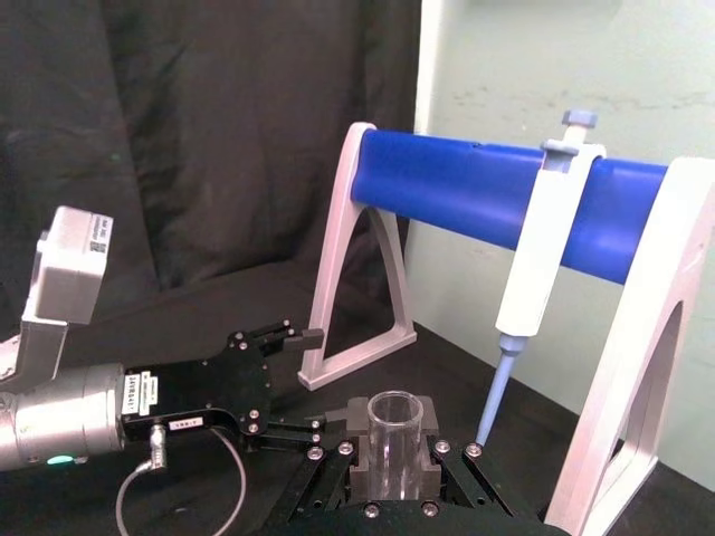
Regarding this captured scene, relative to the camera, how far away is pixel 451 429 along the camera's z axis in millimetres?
446

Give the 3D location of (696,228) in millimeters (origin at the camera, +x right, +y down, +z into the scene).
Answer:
(178, -21, 229)

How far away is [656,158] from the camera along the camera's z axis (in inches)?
22.95

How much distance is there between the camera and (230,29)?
2.034 ft

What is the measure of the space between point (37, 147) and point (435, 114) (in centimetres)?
65.9

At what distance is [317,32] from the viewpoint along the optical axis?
68.5 cm

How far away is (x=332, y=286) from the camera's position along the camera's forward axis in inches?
18.35

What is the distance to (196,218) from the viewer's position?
27.87 inches

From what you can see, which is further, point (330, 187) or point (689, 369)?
point (330, 187)

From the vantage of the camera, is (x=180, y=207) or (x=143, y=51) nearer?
(x=143, y=51)

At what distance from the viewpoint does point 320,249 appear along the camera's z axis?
34.03 inches

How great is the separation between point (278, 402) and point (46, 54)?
1.629 ft

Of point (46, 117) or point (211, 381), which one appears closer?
point (211, 381)

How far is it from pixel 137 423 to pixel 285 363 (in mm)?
265

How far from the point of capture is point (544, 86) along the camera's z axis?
67.4cm

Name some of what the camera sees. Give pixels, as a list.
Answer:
- test tube [393, 424]

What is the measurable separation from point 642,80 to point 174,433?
0.671 m

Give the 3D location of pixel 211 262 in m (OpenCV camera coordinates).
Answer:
(-0.249, -0.010, 0.754)
